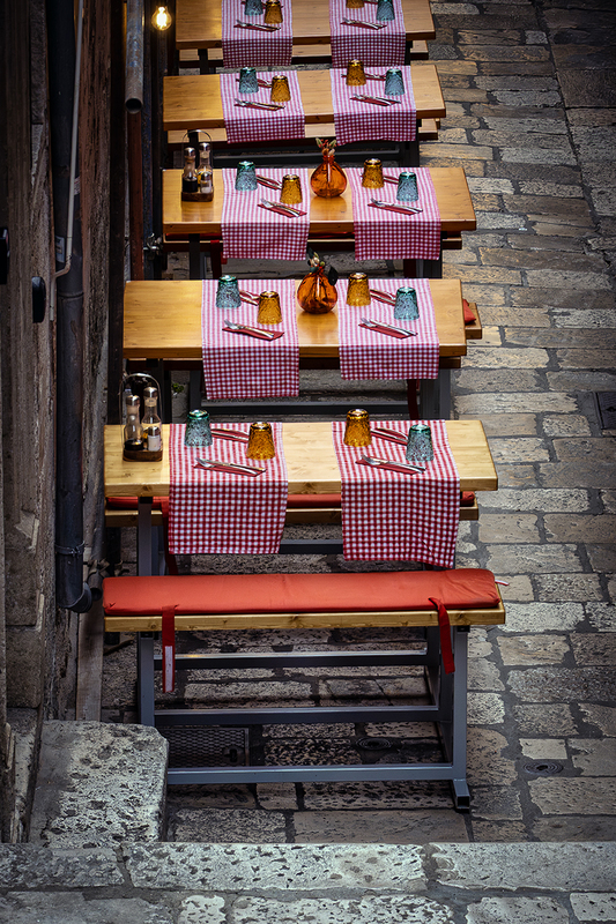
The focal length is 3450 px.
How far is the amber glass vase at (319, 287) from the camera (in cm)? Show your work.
Opposite edges: (320, 261), (320, 313)
Real size: about 17.7 cm
Size in the image = 313 - 261 = 52 px
Depth = focal length * real size / size in the image = 3450 * 17.7 / 52 = 1174.3 cm
